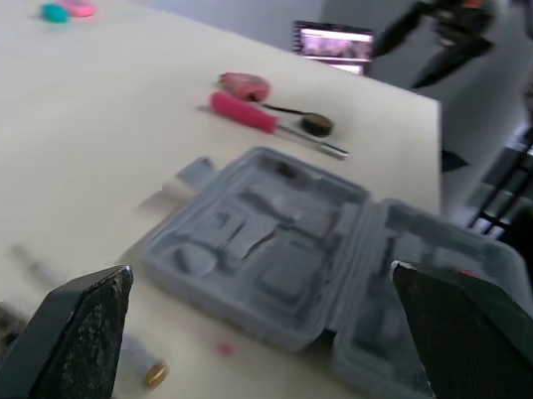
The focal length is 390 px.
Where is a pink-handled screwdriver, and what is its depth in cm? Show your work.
Location: (227, 104)
Edge pixels: (211, 99), (346, 156)
Size in the image = sqrt((346 - 211)^2 + (156 - 99)^2) = 147 px
Real size: about 17.2 cm
Depth = focal length * real size / size in the image = 390 * 17.2 / 147 = 45.6 cm
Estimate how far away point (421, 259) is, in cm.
28.9
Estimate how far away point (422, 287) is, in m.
0.089
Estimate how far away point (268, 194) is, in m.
0.319
